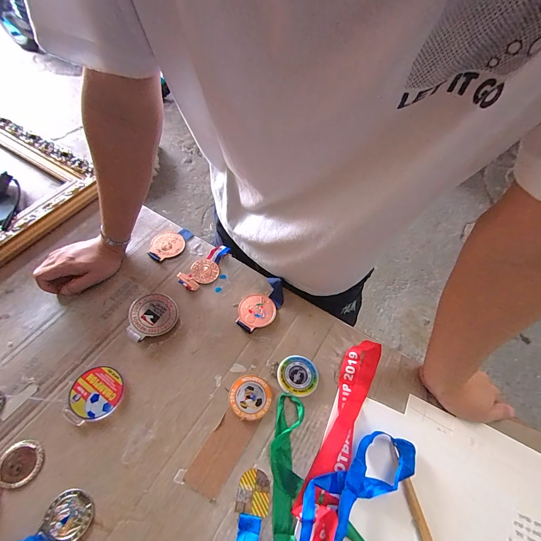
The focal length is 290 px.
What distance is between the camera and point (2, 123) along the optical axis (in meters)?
0.696

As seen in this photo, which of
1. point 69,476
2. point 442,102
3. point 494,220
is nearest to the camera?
point 442,102

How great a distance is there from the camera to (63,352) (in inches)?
16.56

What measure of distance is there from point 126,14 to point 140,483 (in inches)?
19.06

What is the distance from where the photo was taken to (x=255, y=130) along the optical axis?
287mm

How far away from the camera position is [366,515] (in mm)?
342

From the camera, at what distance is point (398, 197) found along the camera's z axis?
25.3cm

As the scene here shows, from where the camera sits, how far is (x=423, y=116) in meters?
0.224

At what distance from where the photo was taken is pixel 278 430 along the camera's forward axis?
1.275 feet

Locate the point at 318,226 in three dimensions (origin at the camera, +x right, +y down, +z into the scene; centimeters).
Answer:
(5.5, -5.0, 34.9)

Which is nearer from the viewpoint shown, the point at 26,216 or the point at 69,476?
the point at 69,476

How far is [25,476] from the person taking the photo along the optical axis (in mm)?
332

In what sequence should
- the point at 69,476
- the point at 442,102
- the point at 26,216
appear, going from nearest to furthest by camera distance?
the point at 442,102 → the point at 69,476 → the point at 26,216

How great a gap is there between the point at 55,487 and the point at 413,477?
444 millimetres

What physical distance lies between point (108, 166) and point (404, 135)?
33.8 cm

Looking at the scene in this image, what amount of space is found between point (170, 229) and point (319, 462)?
474 mm

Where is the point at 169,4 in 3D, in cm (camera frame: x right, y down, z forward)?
(-7.4, -19.0, 21.9)

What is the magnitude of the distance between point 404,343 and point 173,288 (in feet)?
3.652

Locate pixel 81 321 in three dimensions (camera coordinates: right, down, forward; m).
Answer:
(-0.304, 0.085, 0.451)

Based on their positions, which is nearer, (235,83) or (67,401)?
(235,83)

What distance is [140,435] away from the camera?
0.376 m

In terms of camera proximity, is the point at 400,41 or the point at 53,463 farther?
the point at 53,463

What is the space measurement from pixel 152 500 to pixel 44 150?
0.726m
